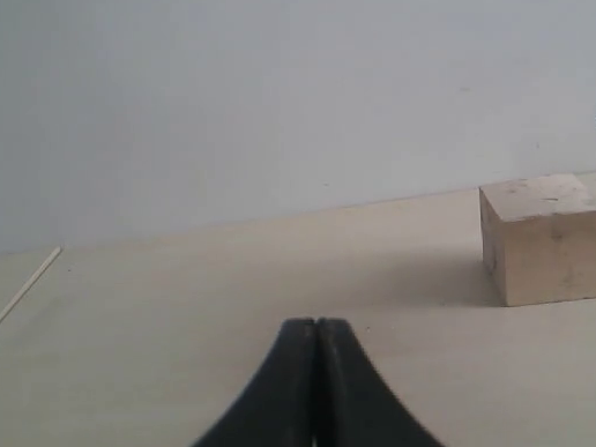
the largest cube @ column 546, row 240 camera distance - 42.3 cm.
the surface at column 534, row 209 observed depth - 42.5 cm.
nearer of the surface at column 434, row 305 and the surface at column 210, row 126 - The surface at column 434, row 305.
